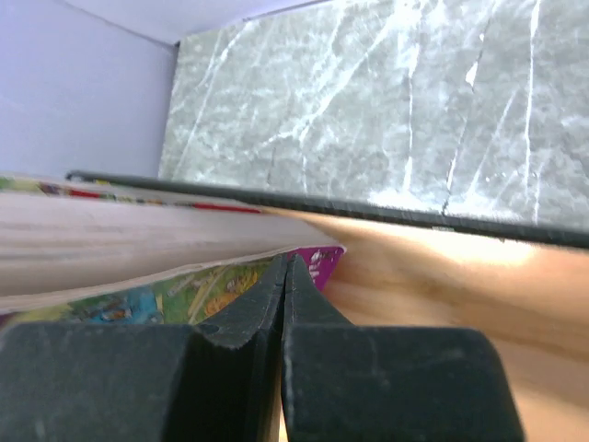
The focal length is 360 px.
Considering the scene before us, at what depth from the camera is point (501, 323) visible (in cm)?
14.2

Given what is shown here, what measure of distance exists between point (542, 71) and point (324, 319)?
0.303m

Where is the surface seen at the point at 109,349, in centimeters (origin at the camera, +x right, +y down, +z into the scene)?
(-1.7, 1.2, 3.2)

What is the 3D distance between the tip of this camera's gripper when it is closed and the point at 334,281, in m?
0.052

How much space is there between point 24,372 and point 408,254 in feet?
0.511

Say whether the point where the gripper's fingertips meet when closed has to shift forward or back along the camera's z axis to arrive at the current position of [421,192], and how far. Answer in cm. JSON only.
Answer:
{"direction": "forward", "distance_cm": 18.6}

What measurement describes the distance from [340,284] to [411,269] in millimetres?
41

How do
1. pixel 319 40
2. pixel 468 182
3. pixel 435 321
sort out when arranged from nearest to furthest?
pixel 435 321
pixel 468 182
pixel 319 40

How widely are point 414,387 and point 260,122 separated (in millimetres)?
477

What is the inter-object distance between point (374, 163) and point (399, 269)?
0.217 m

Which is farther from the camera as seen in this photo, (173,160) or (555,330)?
(173,160)

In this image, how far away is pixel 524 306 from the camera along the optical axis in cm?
13.7

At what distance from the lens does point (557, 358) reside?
0.130 meters

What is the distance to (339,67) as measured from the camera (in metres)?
0.404

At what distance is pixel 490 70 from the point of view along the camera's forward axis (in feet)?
0.997

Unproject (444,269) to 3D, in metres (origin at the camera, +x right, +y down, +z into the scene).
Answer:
(0.062, 0.022, 0.157)

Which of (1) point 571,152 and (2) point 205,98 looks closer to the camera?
(1) point 571,152

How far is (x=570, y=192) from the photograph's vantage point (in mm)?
264

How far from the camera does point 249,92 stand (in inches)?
19.60

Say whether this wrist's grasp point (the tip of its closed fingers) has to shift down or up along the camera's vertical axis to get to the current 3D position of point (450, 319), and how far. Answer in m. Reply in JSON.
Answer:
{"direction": "down", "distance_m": 0.025}

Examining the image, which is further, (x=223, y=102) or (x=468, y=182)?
(x=223, y=102)

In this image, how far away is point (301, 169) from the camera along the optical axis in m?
0.431

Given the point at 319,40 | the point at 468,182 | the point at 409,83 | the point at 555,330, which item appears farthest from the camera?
the point at 319,40

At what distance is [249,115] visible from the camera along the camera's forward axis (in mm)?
495

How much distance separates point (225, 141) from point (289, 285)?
0.455 meters

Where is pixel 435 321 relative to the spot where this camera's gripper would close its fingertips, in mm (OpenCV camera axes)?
(64, 27, 9)

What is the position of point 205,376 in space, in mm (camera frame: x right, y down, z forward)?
(-11, 18, 40)
